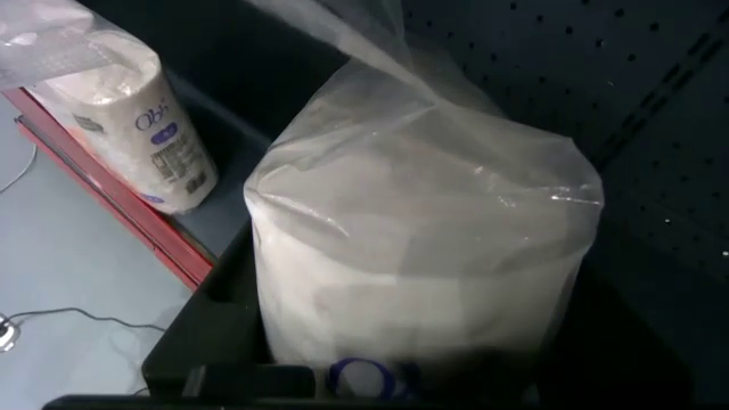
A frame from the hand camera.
between the spot at x=308, y=55 and the spot at x=148, y=111 which is further from camera

The spot at x=308, y=55

What's the z-distance of the spot at x=188, y=144 from the camera? Answer in cm.

Approximately 33.9 cm

i need the depth for the spot at x=524, y=52
Answer in cm.

Approximately 31.5 cm

